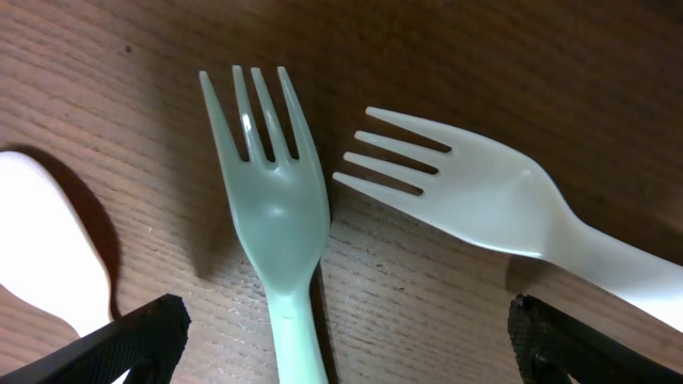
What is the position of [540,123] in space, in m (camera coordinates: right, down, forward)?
(0.046, -0.016, 0.081)

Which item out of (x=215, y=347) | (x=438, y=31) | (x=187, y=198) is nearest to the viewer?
(x=438, y=31)

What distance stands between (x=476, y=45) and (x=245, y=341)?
11.2cm

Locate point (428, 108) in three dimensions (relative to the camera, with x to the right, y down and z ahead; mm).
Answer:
(20, -20, 81)

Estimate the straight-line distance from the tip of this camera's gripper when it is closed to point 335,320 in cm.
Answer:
1.7

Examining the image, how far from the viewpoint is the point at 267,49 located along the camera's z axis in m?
0.078

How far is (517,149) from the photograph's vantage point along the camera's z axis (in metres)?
0.084

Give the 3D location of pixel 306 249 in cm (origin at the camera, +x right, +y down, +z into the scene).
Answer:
(-1.0, 1.5, 9.5)

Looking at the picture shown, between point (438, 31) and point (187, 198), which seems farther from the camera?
point (187, 198)

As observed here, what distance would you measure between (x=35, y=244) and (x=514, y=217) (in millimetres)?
134

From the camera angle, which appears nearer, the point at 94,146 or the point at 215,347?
the point at 94,146

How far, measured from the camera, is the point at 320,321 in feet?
0.365

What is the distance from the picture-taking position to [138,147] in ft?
0.294

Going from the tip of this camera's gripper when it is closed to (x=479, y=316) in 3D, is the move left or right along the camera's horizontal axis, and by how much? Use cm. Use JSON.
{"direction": "right", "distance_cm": 4.3}

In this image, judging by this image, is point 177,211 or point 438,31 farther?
point 177,211

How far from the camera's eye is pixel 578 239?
8.7cm

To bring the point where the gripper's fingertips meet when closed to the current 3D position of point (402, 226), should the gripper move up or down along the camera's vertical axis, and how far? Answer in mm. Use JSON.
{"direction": "up", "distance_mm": 24}

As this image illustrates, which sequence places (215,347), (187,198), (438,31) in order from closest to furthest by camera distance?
(438,31), (187,198), (215,347)

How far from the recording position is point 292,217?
0.297ft

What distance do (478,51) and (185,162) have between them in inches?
3.00

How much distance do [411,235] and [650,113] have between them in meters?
0.062

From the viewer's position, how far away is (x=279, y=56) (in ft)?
0.257

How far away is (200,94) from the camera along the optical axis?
8.3 cm

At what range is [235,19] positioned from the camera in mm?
76

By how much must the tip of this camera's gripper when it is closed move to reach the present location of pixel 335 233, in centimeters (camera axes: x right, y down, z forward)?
(-0.2, -2.2, 0.2)

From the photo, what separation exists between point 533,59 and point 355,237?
6.1 cm

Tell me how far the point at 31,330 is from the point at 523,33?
0.176 meters
